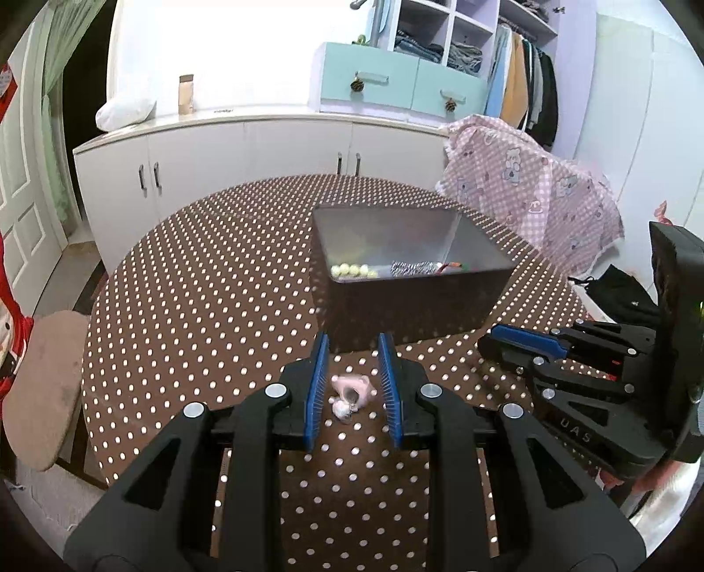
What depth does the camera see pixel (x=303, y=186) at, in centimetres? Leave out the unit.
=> 40.9
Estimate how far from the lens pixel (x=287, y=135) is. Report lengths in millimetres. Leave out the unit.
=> 816
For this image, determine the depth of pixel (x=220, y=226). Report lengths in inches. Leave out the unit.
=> 11.4
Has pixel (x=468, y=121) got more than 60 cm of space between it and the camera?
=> yes
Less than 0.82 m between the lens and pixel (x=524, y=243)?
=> yes
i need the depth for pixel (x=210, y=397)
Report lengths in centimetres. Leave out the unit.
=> 13.8
